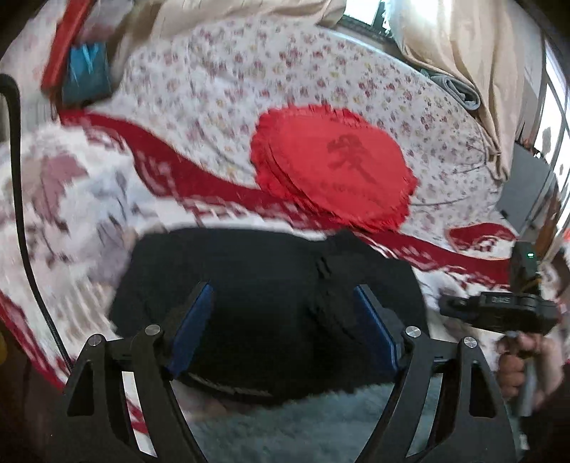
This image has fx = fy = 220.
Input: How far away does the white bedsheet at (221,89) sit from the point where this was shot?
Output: About 54.0 cm
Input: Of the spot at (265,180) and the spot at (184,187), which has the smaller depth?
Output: The spot at (184,187)
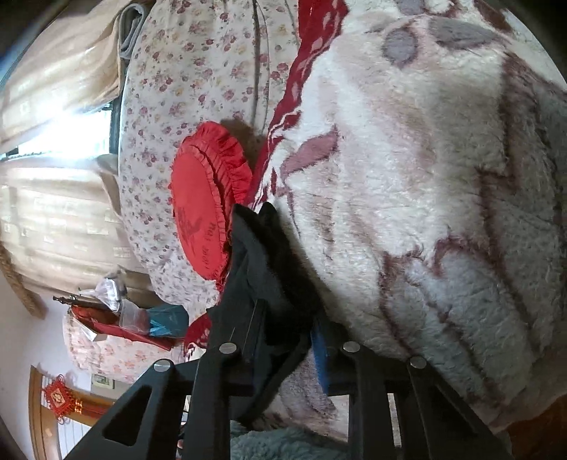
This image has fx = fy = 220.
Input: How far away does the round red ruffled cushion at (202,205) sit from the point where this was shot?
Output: About 44.7 cm
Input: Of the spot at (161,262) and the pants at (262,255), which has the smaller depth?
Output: The pants at (262,255)
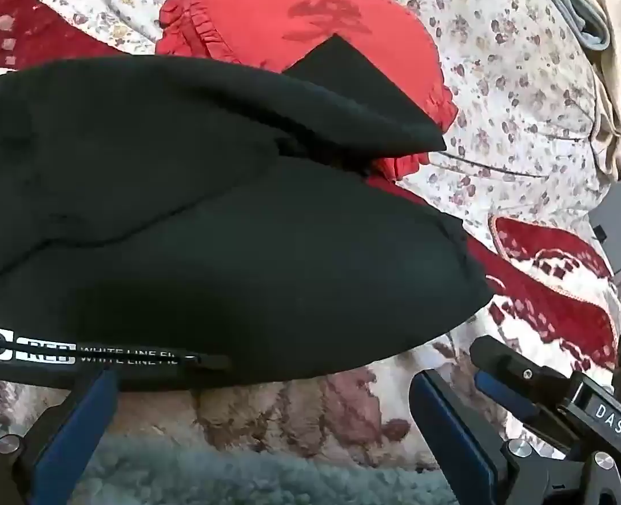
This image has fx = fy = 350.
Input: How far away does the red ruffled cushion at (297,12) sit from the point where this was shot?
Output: About 35.8 cm
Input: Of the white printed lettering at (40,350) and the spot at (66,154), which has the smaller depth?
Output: The white printed lettering at (40,350)
